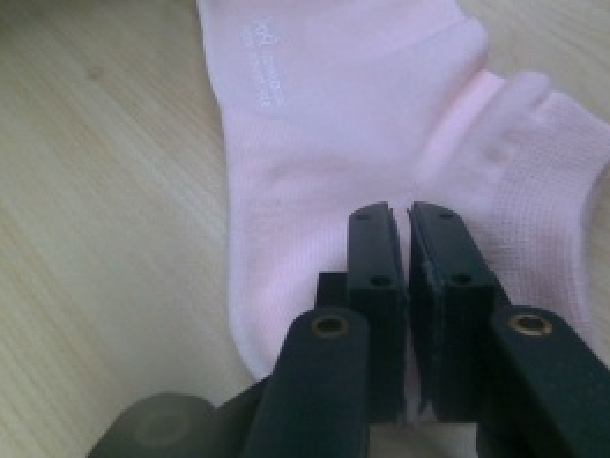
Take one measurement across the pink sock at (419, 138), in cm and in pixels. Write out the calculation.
Actual size ≈ 8.6 cm
Endpoints: (228, 159), (595, 120)
Apparent size = √((595 − 228)² + (159 − 120)²) = 369 px
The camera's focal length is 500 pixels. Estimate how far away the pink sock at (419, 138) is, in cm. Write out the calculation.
Distance from the camera = focal length × actual size ÷ apparent size = 500 × 8.6 ÷ 369 = 11.7 cm
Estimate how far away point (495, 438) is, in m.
0.07
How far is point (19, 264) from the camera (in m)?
0.12
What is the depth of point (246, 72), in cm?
14.8
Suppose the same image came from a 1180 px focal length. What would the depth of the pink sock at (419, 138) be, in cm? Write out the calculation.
Distance from the camera = focal length × actual size ÷ apparent size = 1180 × 8.6 ÷ 369 = 27.5 cm
